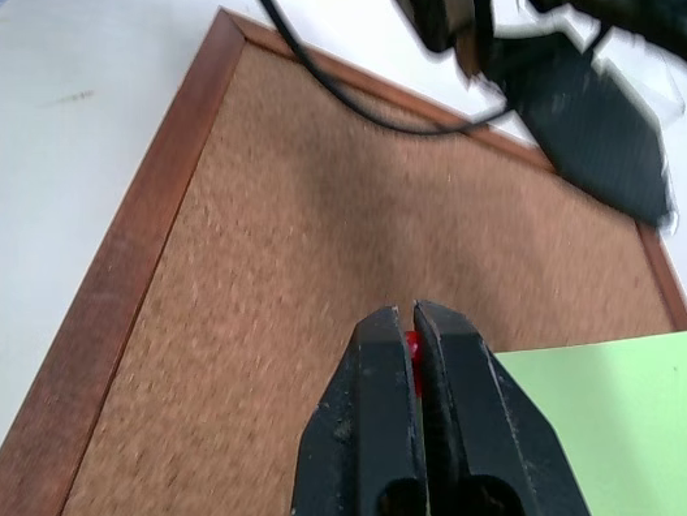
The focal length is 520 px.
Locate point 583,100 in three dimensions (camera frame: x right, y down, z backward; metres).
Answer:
(0.057, -0.037, -0.120)

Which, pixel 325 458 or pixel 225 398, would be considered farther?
pixel 225 398

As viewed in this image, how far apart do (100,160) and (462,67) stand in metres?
0.131

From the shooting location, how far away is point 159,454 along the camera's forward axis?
0.437 feet

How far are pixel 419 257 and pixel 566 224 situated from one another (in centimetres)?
12.1

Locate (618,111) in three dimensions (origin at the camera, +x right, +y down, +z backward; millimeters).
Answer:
(65, -34, -118)

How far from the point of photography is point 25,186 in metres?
0.169

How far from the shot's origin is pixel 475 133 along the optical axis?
0.981 feet

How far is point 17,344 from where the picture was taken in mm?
142

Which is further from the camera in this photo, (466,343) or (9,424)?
(9,424)

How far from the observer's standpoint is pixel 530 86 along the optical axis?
0.123m

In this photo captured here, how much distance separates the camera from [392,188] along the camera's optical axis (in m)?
0.239

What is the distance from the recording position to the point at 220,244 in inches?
7.07

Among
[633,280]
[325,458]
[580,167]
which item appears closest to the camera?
[325,458]

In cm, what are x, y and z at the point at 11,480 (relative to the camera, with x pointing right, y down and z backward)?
(-7.6, 5.1, -11.6)

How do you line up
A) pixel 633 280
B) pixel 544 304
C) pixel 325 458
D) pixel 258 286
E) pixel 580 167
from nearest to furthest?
pixel 325 458
pixel 580 167
pixel 258 286
pixel 544 304
pixel 633 280

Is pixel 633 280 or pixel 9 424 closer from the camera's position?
pixel 9 424

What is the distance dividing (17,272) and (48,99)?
0.075 metres

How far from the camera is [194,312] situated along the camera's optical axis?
16.1 cm

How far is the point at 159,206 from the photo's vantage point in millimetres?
175

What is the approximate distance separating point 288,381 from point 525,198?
0.617ft

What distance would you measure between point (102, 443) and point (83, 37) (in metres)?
0.171

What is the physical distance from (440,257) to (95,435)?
15.0cm
